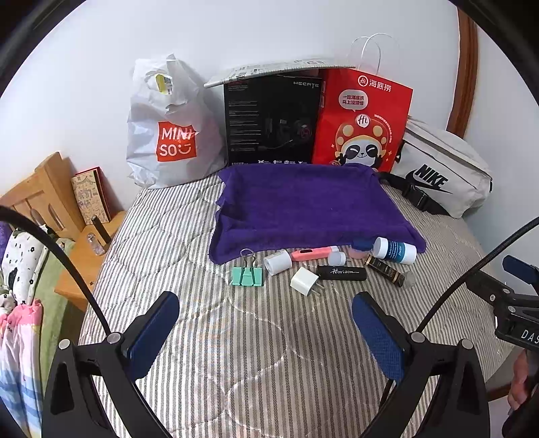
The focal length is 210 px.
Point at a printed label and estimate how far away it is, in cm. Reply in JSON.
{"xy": [175, 140], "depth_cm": 34.8}
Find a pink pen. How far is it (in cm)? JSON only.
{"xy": [317, 253], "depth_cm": 30.6}
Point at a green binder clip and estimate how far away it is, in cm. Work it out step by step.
Pixel: (248, 274)
Edges: (234, 267), (260, 267)
Apparent size = 260 - 234 = 26 px
Actual size: about 3.6 cm
Distance = focal length * actual size / apparent size = 210 * 3.6 / 26 = 29.1 cm
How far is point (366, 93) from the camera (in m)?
0.34
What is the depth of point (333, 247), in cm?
31.2
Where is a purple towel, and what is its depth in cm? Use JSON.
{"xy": [272, 206], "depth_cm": 39.3}
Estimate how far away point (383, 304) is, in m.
0.26
